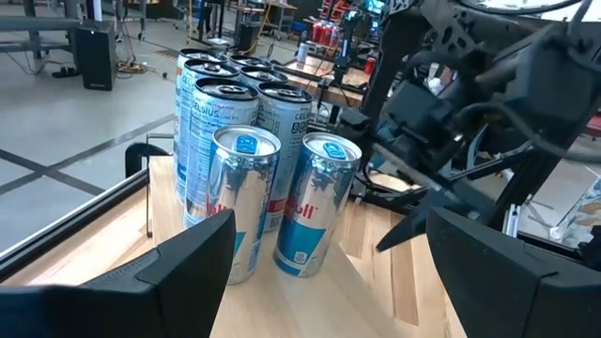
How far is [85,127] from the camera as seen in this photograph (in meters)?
2.497

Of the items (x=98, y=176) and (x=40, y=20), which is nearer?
(x=98, y=176)

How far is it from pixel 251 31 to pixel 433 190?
536.5 cm

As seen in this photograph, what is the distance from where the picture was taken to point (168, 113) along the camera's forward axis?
10.203 feet

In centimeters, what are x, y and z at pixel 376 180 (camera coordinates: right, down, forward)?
(20.5, 2.6, 84.9)

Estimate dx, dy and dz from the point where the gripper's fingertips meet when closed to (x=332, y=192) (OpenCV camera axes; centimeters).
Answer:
(1.5, -0.2, 14.5)

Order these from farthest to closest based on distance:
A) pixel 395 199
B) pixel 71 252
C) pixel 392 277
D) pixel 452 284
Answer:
pixel 395 199
pixel 392 277
pixel 71 252
pixel 452 284

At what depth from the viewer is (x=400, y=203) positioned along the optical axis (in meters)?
0.728

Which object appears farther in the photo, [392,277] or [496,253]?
[392,277]

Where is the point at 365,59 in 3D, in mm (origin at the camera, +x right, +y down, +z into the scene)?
(417, -736, 1996)

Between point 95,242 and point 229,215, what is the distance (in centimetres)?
47.7

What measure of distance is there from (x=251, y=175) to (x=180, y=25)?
701.0cm

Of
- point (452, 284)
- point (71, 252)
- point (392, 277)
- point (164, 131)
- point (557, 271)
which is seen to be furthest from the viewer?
point (164, 131)

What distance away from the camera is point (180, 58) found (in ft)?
1.097

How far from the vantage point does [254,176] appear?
0.224 metres

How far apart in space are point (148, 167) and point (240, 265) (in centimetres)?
23.0

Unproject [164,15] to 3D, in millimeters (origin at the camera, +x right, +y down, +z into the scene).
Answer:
(-2678, -3038, 5870)

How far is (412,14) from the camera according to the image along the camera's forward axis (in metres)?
0.495

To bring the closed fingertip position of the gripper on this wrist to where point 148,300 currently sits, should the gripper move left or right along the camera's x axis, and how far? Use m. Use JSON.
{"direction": "left", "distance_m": 0.039}

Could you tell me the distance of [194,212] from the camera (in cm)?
29.3

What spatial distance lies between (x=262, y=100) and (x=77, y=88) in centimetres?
376.4

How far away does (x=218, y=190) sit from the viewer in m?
0.231

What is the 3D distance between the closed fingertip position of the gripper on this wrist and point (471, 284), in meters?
0.047

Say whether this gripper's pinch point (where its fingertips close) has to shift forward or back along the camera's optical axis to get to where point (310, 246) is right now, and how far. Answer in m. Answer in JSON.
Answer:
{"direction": "forward", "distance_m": 0.176}

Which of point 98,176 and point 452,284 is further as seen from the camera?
point 98,176

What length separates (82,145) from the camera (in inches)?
88.57

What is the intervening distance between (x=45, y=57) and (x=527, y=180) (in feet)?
15.110
